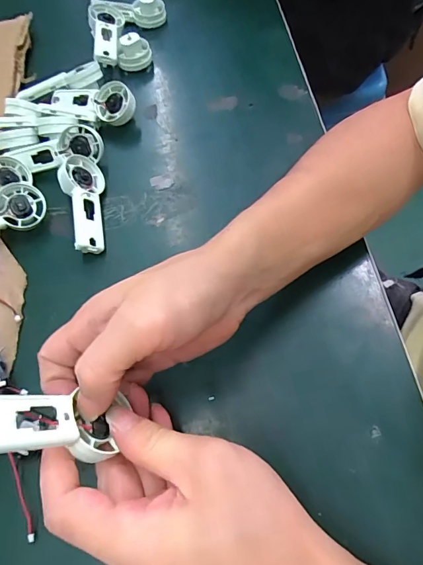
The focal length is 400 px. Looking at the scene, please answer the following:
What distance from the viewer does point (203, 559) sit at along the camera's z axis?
16.1 centimetres

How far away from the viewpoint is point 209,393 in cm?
29.1

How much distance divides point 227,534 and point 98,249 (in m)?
0.24

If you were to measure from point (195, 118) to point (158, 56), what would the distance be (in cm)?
10.7

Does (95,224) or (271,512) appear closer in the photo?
(271,512)

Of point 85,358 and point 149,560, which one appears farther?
point 85,358

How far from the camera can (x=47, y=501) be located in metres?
0.18

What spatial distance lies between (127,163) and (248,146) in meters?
0.12

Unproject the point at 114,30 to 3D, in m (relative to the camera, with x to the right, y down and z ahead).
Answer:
(-0.108, -0.279, 0.449)

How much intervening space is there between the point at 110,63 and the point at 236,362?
0.35 m

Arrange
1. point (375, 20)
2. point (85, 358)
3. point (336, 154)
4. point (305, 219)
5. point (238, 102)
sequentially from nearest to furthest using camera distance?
point (85, 358) → point (305, 219) → point (336, 154) → point (238, 102) → point (375, 20)

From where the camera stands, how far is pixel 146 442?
19.9cm

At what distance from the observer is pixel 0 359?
1.003ft

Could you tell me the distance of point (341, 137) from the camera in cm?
31.1

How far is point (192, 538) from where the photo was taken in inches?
6.44

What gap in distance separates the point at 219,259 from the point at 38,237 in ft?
0.71

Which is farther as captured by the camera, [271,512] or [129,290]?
[129,290]

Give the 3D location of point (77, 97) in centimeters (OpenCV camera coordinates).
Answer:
(-13.8, -19.0, 41.7)

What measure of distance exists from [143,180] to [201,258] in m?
0.19

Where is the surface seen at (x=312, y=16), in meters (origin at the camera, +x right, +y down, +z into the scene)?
(0.163, -0.427, 0.649)

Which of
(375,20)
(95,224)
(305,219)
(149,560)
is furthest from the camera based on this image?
(375,20)

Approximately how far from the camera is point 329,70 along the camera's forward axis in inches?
28.35

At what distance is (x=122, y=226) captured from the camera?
1.195 ft
